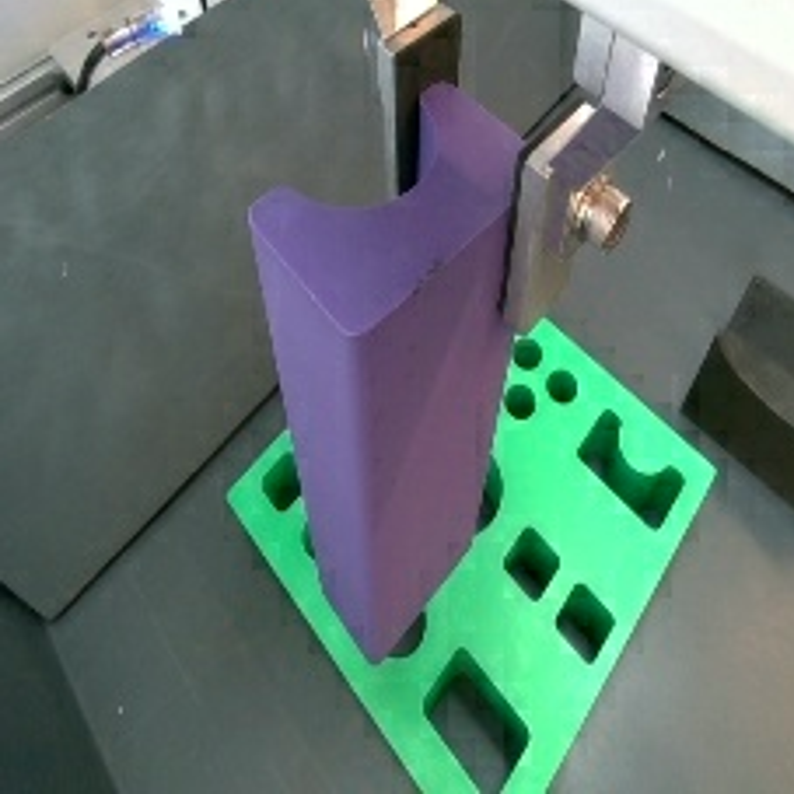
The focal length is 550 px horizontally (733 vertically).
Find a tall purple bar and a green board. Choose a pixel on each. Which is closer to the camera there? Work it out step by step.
Tall purple bar: at (390, 334), depth ≈ 11.6 cm
Green board: at (589, 501), depth ≈ 35.1 cm
Compare the depths: 11.6 < 35.1
Answer: tall purple bar
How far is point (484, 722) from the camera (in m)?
0.339
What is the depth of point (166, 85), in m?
0.305
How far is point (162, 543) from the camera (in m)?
0.400
